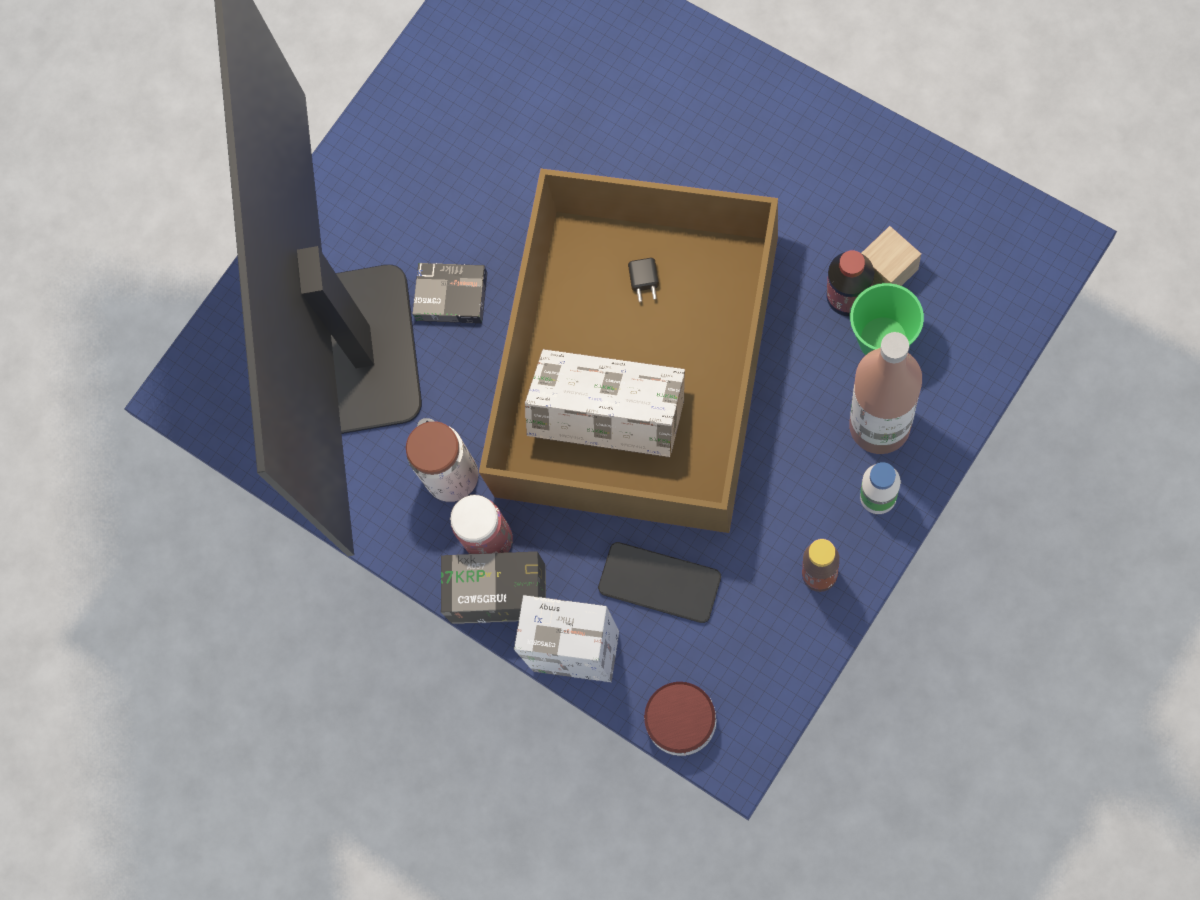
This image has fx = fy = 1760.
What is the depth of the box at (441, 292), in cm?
229.6
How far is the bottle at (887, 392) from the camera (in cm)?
198.0
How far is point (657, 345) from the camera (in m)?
2.26
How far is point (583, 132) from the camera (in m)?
2.35
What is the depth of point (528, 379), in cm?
226.0
